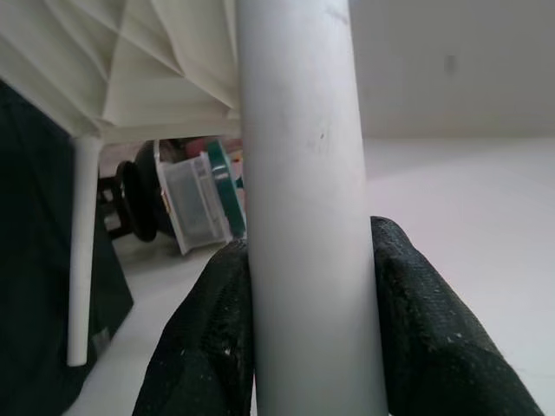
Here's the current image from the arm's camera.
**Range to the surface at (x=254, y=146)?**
around 2.8 inches

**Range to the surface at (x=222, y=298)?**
around 2.6 inches

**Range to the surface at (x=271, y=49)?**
around 2.7 inches

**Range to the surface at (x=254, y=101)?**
around 2.8 inches

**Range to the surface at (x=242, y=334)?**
around 2.5 inches

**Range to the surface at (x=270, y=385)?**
around 2.7 inches

